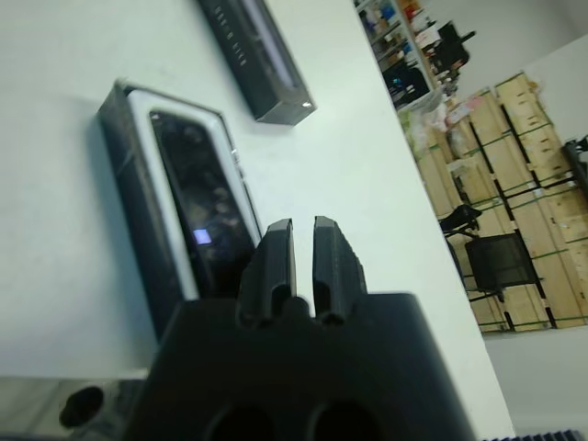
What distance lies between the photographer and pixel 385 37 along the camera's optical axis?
13.106 feet

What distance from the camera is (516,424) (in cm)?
201.6

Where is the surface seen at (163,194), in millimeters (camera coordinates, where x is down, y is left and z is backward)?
(-15, 50, -97)

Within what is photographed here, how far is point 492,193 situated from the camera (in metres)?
2.538

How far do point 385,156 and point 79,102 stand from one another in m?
0.394

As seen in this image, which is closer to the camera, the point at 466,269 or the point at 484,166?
the point at 466,269

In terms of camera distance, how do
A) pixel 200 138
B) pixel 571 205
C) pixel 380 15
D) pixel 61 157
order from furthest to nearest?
1. pixel 380 15
2. pixel 571 205
3. pixel 200 138
4. pixel 61 157

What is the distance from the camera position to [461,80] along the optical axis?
11.429ft

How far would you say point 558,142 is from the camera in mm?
2297

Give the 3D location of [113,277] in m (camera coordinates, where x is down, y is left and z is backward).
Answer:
(0.015, 0.067, -0.096)

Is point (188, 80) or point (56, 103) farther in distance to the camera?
point (188, 80)

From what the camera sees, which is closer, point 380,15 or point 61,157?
point 61,157

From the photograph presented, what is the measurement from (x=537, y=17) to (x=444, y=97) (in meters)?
2.170

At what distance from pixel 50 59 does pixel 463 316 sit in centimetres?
56.5

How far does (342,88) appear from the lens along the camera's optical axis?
37.6cm

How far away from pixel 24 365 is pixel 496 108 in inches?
133.59

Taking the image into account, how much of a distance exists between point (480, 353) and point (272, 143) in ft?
1.657

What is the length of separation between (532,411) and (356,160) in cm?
270.7

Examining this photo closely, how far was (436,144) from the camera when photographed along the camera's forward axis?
2.542 metres

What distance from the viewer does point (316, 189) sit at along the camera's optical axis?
9.02 inches

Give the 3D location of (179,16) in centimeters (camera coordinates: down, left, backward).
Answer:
(-13.8, 7.8, -16.9)

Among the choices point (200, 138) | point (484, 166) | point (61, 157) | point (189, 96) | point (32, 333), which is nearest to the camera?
point (32, 333)

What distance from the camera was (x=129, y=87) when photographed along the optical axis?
0.101 m
